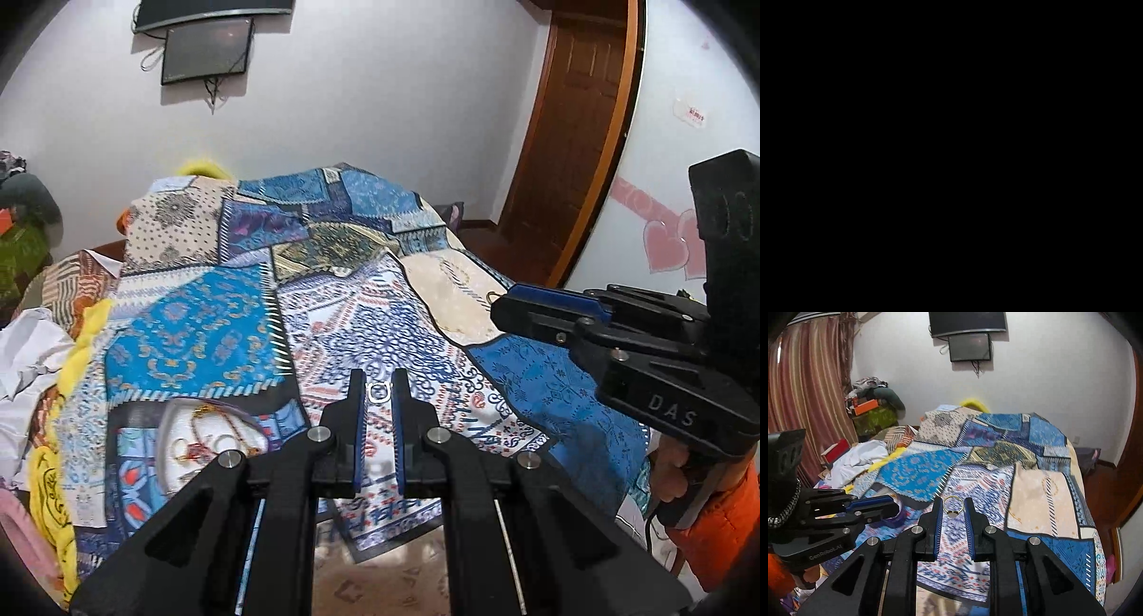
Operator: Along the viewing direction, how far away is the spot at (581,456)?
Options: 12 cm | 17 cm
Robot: 17 cm
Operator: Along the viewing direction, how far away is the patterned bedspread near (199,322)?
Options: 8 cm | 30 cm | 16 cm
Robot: 30 cm
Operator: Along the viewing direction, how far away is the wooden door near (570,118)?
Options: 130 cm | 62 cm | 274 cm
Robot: 130 cm
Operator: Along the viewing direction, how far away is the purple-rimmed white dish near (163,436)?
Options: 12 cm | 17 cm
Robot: 17 cm
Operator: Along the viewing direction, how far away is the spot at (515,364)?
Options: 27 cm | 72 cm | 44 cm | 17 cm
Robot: 27 cm
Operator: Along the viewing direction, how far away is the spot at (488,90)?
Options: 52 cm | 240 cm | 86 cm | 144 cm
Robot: 144 cm
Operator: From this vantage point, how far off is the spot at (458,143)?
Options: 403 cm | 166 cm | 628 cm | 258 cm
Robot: 166 cm
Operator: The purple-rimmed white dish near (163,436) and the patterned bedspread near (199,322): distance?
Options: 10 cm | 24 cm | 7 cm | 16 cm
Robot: 16 cm
